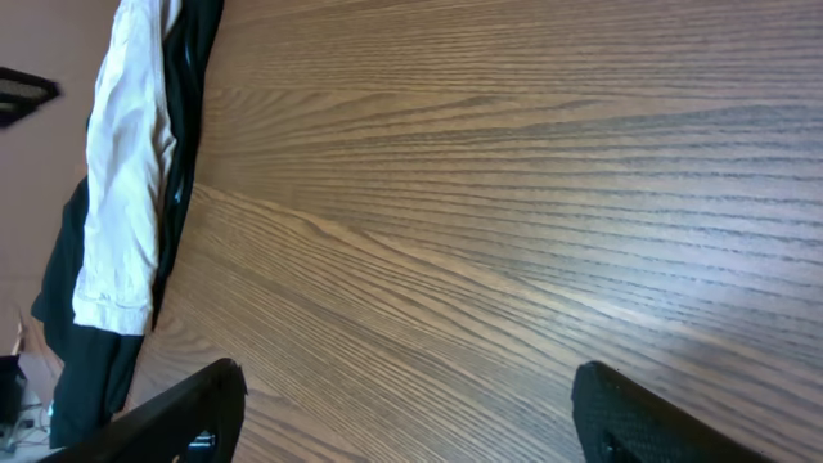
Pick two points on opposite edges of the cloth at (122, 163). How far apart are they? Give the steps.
Real size ≈ 10.1 cm
Opposite edges: (86, 159), (167, 170)
Apparent size = √((167 - 86)² + (170 - 159)²) = 82 px
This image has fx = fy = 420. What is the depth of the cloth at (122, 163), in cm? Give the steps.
Distance from the camera = focal length · real size / apparent size = 420 · 10.1 / 82 = 51.7 cm
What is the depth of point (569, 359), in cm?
24.4
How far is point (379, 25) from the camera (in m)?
0.378
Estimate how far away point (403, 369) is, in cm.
30.6
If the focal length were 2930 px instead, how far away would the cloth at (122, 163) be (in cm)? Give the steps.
Distance from the camera = focal length · real size / apparent size = 2930 · 10.1 / 82 = 360.9 cm
